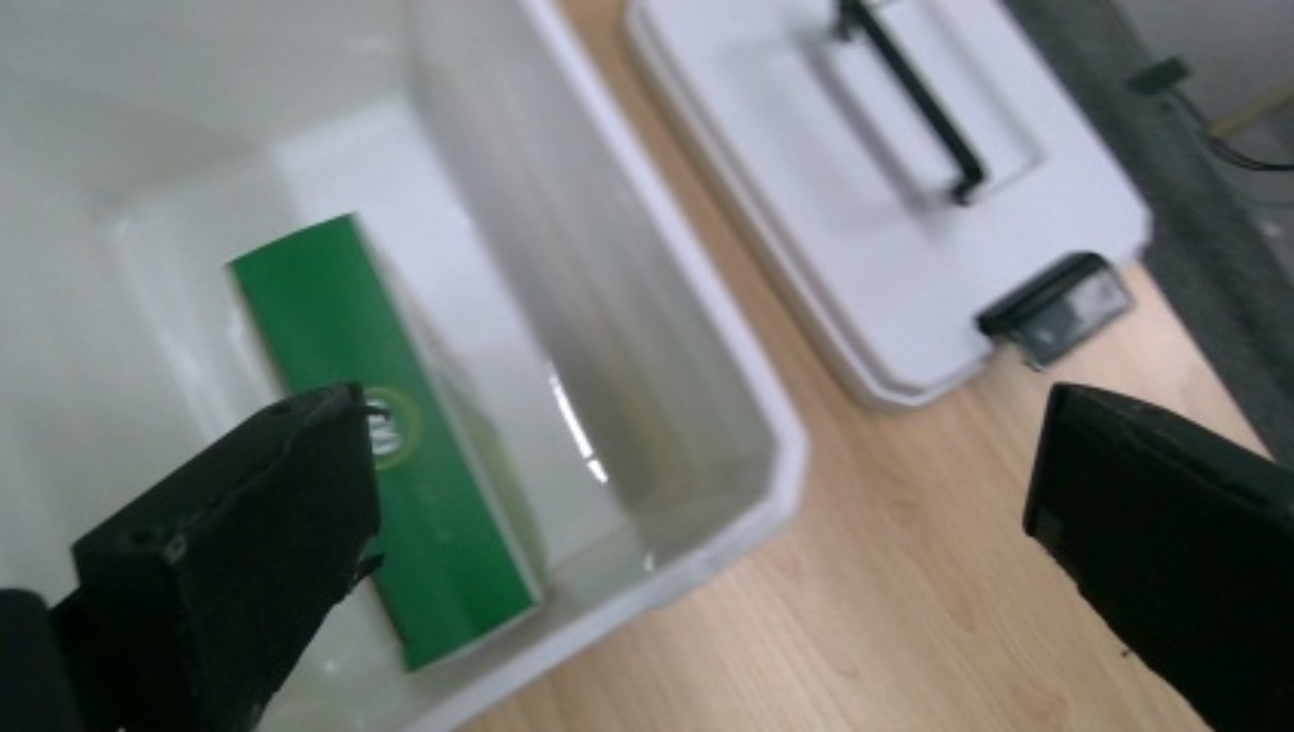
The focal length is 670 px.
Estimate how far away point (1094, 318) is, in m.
0.290
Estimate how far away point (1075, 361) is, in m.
0.328
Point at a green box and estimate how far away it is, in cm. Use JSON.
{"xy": [337, 306], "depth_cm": 13.7}
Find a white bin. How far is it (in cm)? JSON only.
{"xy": [749, 413], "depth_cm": 16.9}
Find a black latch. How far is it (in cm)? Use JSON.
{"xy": [1051, 306], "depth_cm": 29.0}
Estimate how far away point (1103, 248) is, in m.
0.311
